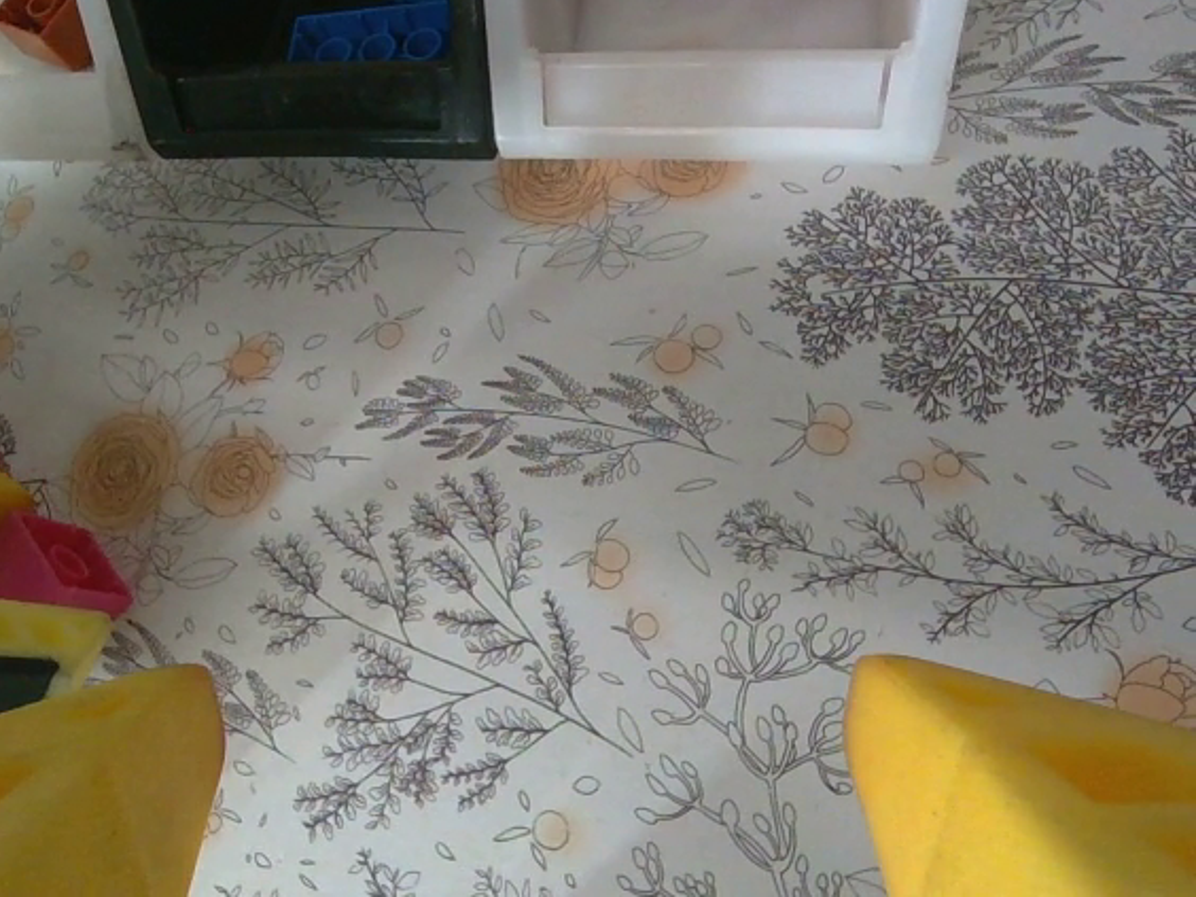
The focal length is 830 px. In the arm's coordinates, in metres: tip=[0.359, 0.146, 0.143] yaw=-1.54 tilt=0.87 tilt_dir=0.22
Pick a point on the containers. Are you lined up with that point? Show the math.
Containers: at (719, 88)
Where the gripper would land if lowered vertically: (644, 725)
Offset right in the image ≈ 0.036 m
Offset up in the image ≈ 0.156 m
Image right, in the arm's axes = (cos(yaw), sin(yaw)) = (cos(-1.54), sin(-1.54)) = (0.031, -1.000)
Image up, in the arm's axes = (-sin(yaw), cos(yaw)) = (1.000, 0.031)
Move = offset right × image right + offset up × image up = 0.036 × (0.031, -1.000) + 0.156 × (1.000, 0.031) = (0.157, -0.031) m
New position = tip + move = (0.359, 0.146) + (0.157, -0.031) = (0.516, 0.115) m
Distance to move = √(0.157² + (-0.031)²) = 0.160 m
Lined up (within 0.02 m)? 0.160 ≥ 0.02, so no
